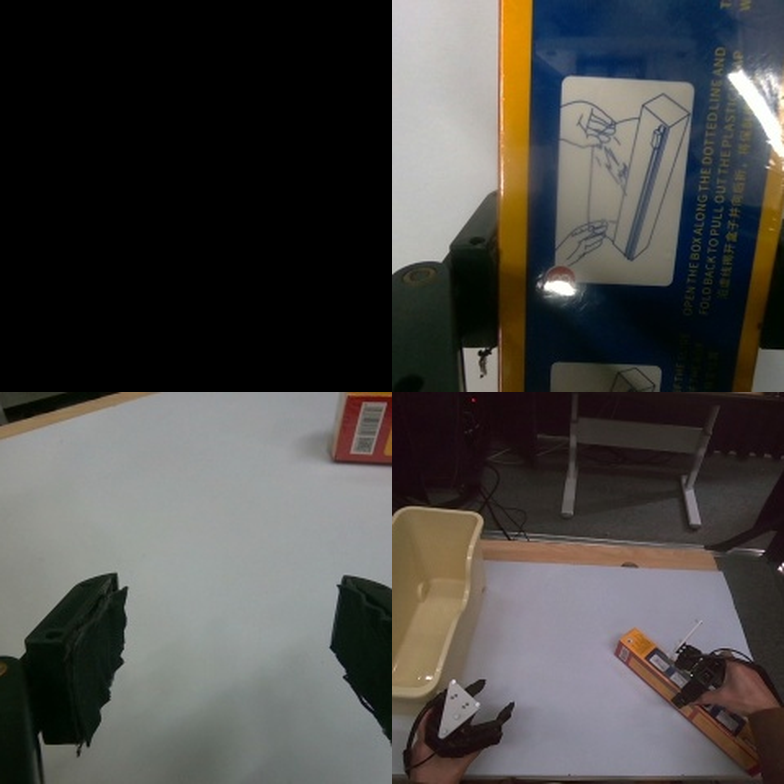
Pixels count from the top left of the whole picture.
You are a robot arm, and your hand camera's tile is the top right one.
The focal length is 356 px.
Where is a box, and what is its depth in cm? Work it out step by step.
Position in the image: (655, 188)
Edges: (500, 196), (783, 196)
Span in the image = 783 - 500 = 283 px
Physical span: about 5.2 cm
Depth = focal length * physical span / span in the image = 356 * 5.2 / 283 = 6.5 cm
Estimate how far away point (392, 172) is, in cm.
13.0
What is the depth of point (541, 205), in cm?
6.7
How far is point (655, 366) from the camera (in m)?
0.072
